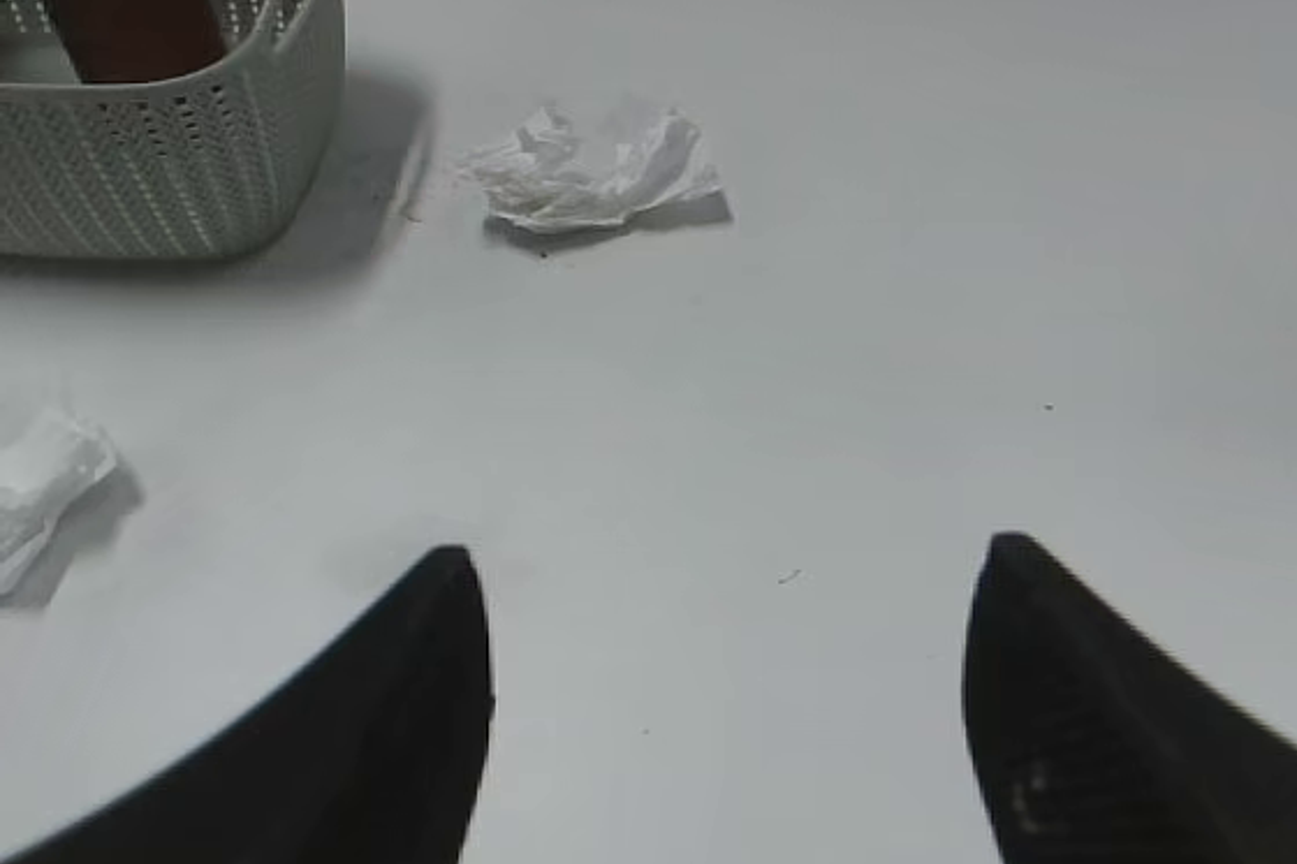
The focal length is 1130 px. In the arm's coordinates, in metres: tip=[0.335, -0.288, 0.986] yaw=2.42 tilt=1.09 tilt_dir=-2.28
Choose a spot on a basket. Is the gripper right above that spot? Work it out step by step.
Basket: pixel (140, 142)
Where the gripper would land: below the picture
Offset right in the picture ≈ -0.186 m
Offset up in the picture ≈ 0.234 m
Picture right, in the arm's axes = (cos(yaw), sin(yaw)) = (cos(2.42), sin(2.42)) = (-0.751, 0.661)
Picture up, in the arm's axes = (-sin(yaw), cos(yaw)) = (-0.661, -0.751)
Move = offset right × picture right + offset up × picture up = -0.186 × (-0.751, 0.661) + 0.234 × (-0.661, -0.751) = (-0.015, -0.299) m
Target = tip + move = (0.335, -0.288) + (-0.015, -0.299) = (0.320, -0.587) m
Distance to move = √((-0.015)² + (-0.299)²) = 0.299 m
Lined up (within 0.02 m)? 0.299 ≥ 0.02, so no
